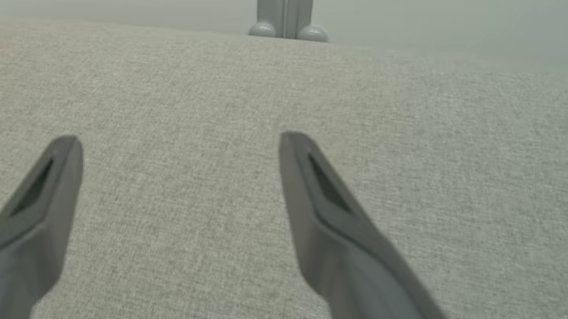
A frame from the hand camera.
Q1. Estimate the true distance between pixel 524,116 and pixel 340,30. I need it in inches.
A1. 15.6 inches

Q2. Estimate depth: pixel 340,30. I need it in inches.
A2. 26.8 inches

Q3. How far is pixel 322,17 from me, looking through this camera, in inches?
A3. 26.5 inches

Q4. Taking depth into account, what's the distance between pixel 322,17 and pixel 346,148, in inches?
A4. 17.2 inches

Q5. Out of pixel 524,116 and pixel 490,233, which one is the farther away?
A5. pixel 524,116

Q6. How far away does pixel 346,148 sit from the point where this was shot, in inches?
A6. 10.9 inches

